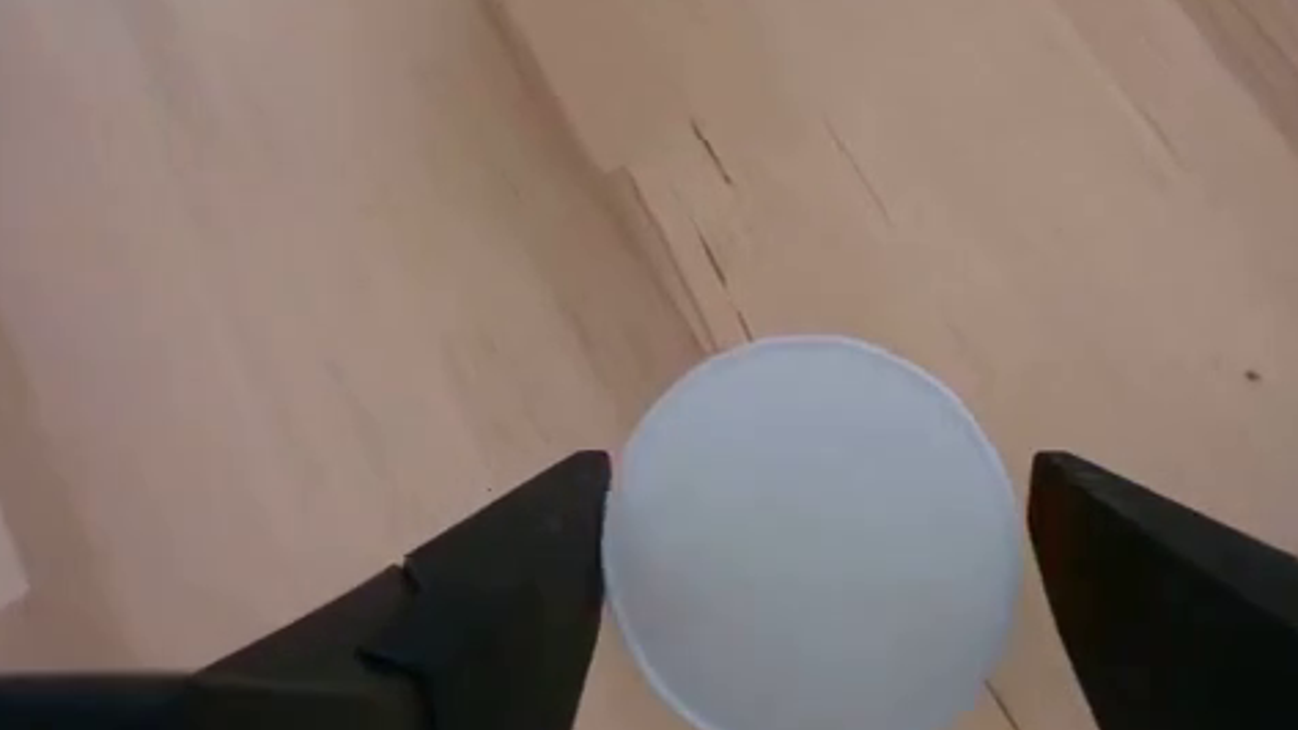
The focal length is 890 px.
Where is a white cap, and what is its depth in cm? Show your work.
Position in the image: (813, 542)
Edges: (605, 551), (1019, 551)
Apparent size = 1019 - 605 = 414 px
Actual size: about 4.4 cm
Depth = focal length * actual size / apparent size = 890 * 4.4 / 414 = 9.5 cm
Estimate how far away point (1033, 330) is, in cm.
16.0
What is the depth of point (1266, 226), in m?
0.159
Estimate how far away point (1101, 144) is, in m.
0.165
